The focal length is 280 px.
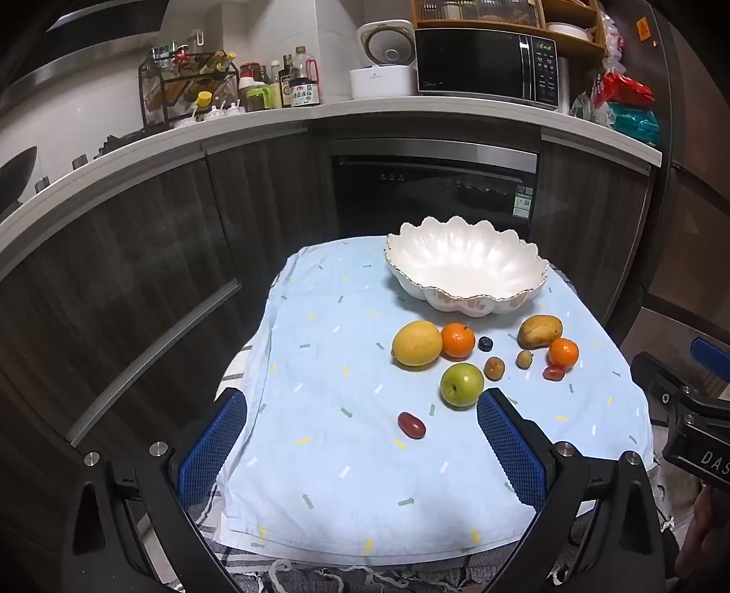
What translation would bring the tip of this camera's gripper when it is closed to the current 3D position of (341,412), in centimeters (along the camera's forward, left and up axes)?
(16.5, 2.3, -7.8)

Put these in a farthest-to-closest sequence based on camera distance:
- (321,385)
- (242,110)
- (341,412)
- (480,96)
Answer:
(242,110) → (480,96) → (321,385) → (341,412)

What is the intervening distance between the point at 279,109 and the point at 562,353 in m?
0.782

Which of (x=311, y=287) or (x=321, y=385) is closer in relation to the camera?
(x=321, y=385)

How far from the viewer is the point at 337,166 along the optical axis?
778mm

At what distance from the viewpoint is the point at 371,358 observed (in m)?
0.359

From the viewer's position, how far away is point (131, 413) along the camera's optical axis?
0.424 metres

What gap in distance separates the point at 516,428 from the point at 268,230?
0.744m

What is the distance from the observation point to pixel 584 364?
0.302m

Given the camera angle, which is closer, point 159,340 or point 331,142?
point 159,340

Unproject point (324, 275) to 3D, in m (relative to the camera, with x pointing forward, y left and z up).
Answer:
(0.520, 0.070, 0.065)

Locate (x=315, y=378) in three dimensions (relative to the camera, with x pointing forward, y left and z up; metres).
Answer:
(0.335, 0.057, -0.084)

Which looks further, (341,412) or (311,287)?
(311,287)

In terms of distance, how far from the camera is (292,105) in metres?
0.727

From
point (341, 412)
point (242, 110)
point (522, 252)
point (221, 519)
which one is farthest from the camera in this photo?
point (242, 110)

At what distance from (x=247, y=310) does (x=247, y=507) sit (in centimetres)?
57.8

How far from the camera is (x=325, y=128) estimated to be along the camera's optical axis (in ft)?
2.338

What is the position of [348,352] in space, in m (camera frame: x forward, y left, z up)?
(0.369, 0.018, -0.055)

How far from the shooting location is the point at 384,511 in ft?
0.670

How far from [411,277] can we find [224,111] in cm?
82.0

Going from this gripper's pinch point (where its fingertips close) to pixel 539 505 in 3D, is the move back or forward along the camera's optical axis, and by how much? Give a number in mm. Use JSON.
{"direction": "back", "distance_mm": 79}

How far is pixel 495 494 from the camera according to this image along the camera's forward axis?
0.200 meters

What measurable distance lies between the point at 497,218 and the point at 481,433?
23.19 inches

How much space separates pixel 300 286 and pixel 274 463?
0.318 metres

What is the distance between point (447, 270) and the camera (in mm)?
509

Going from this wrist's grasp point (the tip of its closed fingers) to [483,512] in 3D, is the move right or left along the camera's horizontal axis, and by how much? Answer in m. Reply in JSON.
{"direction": "right", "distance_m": 0.111}

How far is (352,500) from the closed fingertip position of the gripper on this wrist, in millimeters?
163
